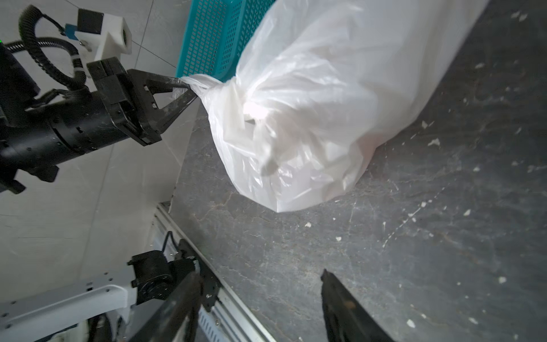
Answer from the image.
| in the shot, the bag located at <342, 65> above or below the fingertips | above |
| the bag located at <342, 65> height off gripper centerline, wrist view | 9 cm up |
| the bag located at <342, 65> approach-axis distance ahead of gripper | 5 cm |
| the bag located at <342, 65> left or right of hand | right |
